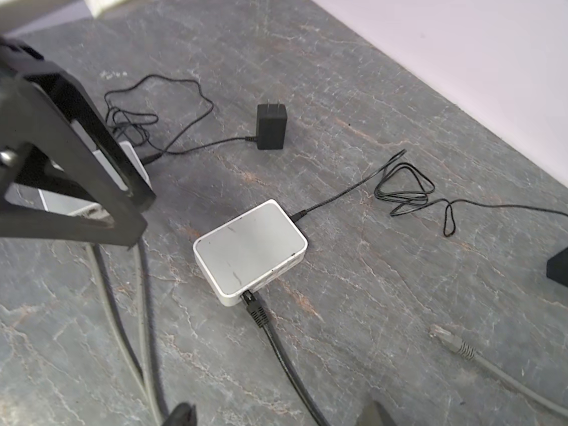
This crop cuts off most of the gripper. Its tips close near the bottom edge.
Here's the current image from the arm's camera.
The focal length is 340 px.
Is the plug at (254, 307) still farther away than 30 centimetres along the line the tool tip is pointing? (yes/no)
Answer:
no
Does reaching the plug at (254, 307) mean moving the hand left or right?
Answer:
left
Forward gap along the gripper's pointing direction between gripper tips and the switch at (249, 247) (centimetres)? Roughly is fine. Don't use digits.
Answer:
twenty-four centimetres
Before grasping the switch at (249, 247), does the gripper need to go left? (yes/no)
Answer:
yes
